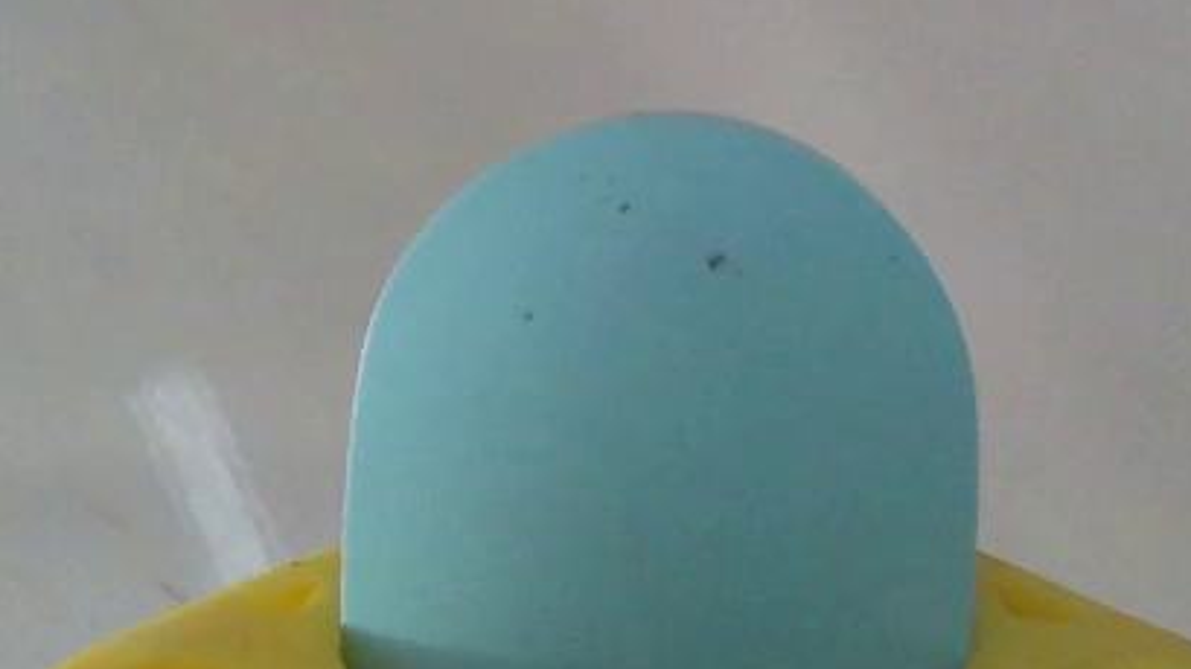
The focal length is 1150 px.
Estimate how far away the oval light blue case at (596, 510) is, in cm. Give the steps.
Physical size ≈ 4.0 cm
Endpoints: (347, 510), (974, 510)
Apparent size = 974 - 347 = 627 px
Distance from the camera = focal length × physical size / apparent size = 1150 × 4.0 / 627 = 7.3 cm
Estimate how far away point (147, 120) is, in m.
0.238
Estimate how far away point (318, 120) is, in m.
0.233
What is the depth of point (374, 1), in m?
0.240
